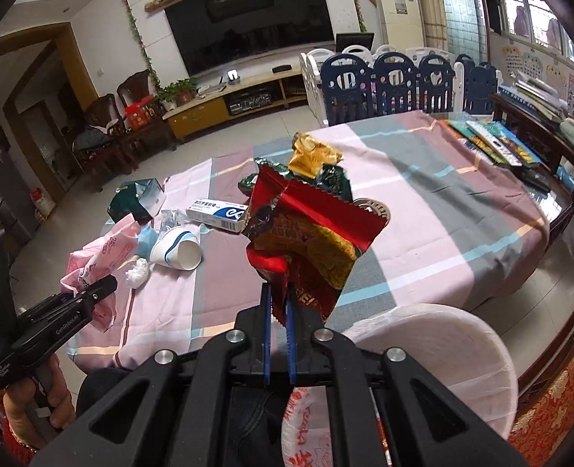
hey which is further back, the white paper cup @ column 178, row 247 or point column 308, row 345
the white paper cup @ column 178, row 247

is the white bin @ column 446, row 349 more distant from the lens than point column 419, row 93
no

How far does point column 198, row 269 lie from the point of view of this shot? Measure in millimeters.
about 371 millimeters

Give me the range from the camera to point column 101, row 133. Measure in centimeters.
about 189.5 centimeters

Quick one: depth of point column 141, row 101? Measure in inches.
about 73.8 inches

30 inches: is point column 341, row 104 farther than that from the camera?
yes

